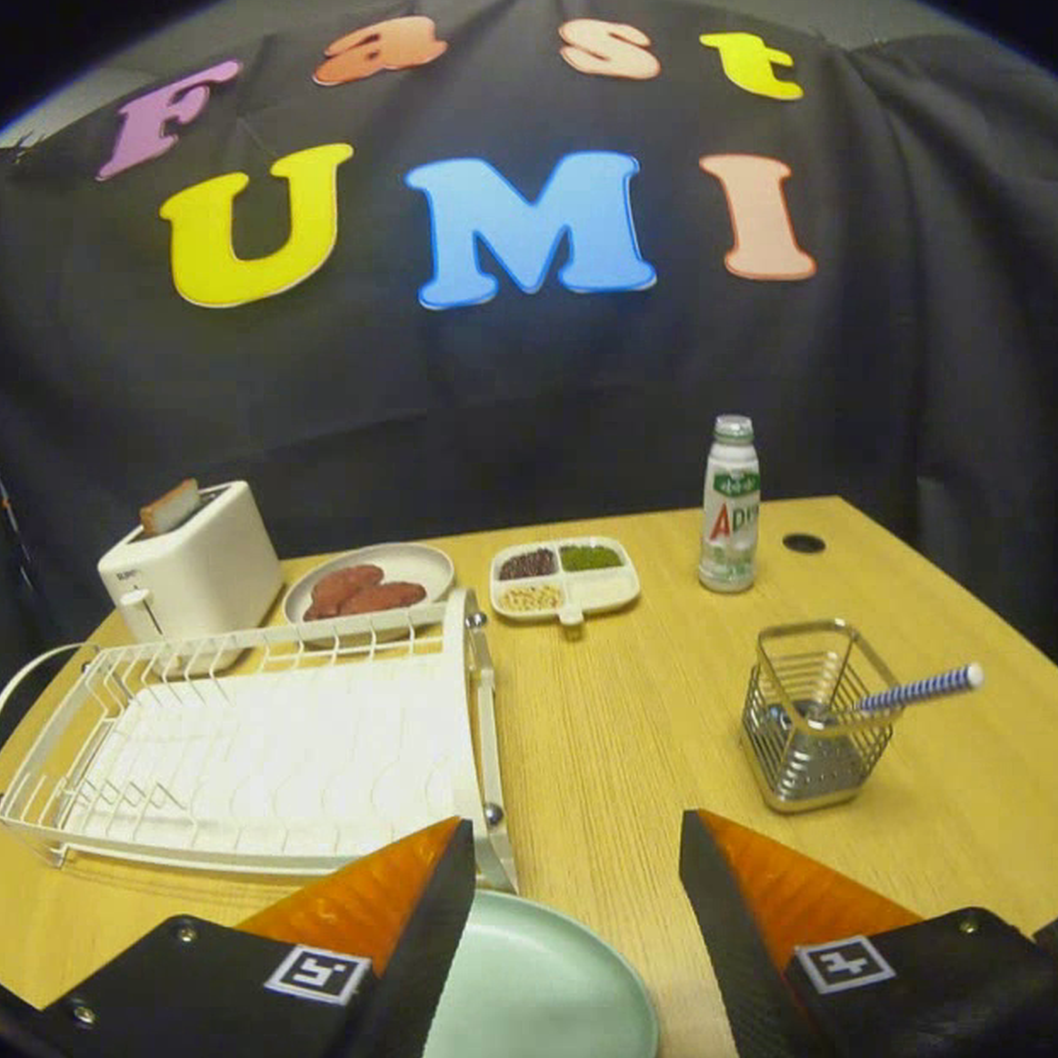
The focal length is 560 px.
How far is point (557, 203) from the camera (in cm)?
61.2
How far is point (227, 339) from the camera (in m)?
0.60
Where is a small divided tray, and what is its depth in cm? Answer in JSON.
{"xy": [567, 596], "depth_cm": 54.1}
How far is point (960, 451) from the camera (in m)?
0.76
